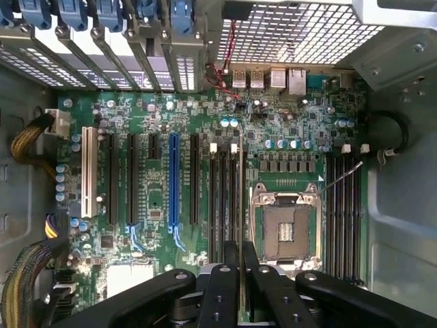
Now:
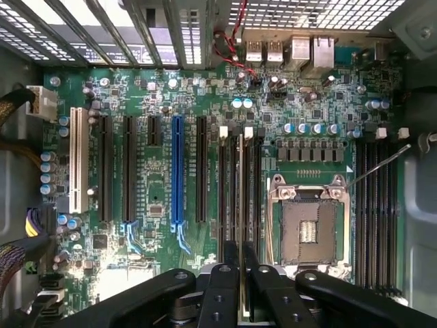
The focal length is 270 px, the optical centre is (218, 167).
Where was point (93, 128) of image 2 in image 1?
[101, 143]
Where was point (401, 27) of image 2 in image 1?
[358, 64]
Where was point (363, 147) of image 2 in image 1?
[332, 159]
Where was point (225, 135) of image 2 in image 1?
[215, 150]
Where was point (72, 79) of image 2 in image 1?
[83, 101]
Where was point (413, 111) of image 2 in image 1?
[373, 130]
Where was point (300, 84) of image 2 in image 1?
[279, 106]
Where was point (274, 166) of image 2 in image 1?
[257, 176]
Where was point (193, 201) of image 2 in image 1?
[187, 206]
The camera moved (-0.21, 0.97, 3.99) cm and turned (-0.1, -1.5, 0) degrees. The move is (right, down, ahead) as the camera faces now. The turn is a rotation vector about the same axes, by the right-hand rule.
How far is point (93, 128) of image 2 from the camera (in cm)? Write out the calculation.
Match in image 1: (101, 143)
Lens distortion: small
Corrected for the turn = (101, 143) rotated by (0.1, 1.5, 0) degrees = (109, 143)
Parallax in x = 109 - 93 = 16 px
Pixels from centre = 109 - 218 = -109 px
Depth = (focal length * move right - pixels from centre * move ahead) / parallax = (270 * (-0.21) - (-109) * 3.99) / 16 = (-56.7 - (-434.91)) / 16 = 378.21 / 16 = 23.6 cm
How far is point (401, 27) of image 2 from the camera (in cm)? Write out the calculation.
Match in image 1: (358, 64)
Lens distortion: small
Corrected for the turn = (358, 64) rotated by (0.1, 1.5, 0) degrees = (367, 62)
Parallax in y = 62 - 27 = 35 px
Pixels from centre = 62 - 167 = -105 px
Depth = (focal length * move down - pixels from centre * move ahead) / parallax = (270 * 0.97 - (-105) * 3.99) / 35 = (261.9 - (-418.95)) / 35 = 680.85 / 35 = 19.5 cm
